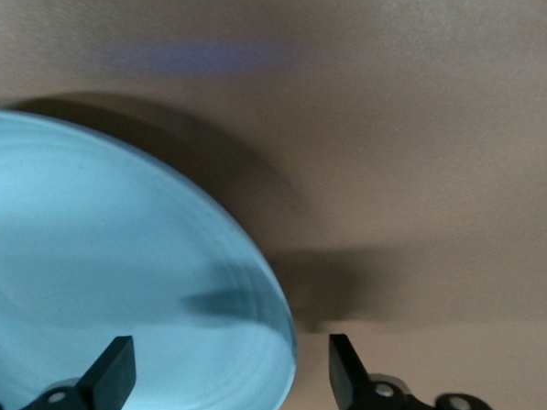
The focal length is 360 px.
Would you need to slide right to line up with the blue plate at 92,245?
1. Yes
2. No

2

